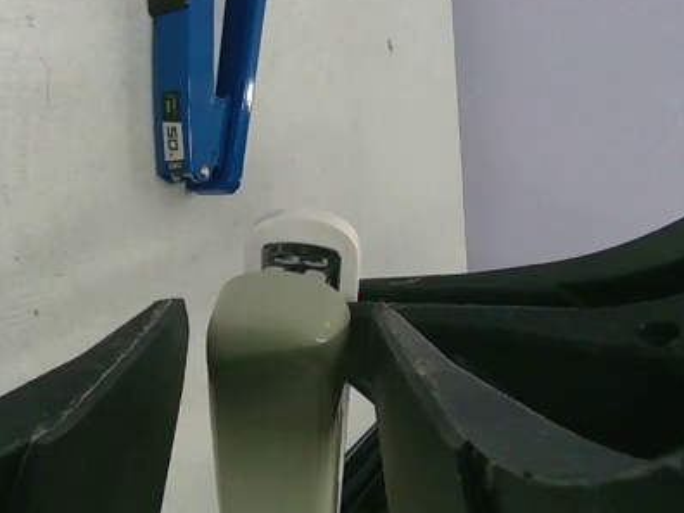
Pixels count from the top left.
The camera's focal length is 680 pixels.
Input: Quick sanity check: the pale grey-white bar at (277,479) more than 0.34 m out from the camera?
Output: No
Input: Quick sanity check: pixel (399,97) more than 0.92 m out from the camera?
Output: No
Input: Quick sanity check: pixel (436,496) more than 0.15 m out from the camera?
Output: No
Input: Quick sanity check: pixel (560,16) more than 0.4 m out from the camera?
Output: Yes
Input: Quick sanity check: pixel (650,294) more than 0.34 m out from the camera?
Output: No
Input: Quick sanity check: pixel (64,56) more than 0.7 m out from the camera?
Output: No
